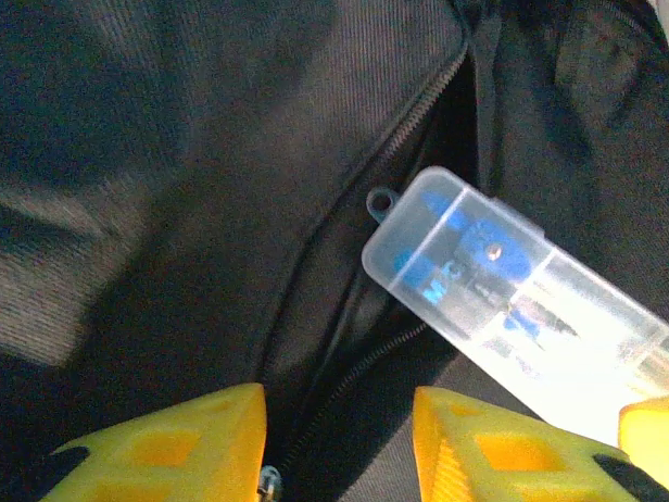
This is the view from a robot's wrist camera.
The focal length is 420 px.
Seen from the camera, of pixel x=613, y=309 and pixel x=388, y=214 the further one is pixel x=388, y=214.
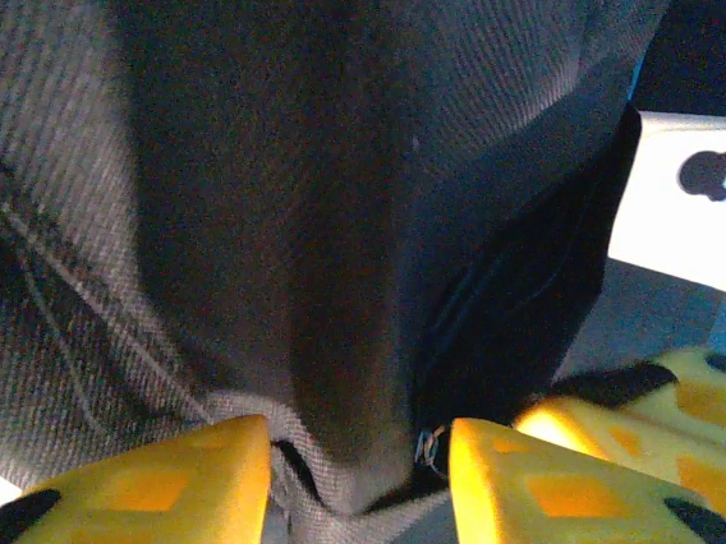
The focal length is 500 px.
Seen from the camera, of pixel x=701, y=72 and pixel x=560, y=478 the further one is pixel x=701, y=72.
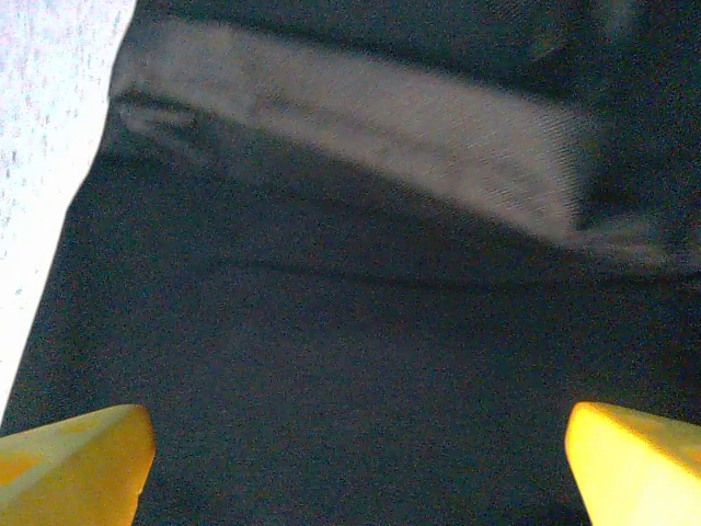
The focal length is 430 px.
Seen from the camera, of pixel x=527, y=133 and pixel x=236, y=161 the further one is pixel x=236, y=161.
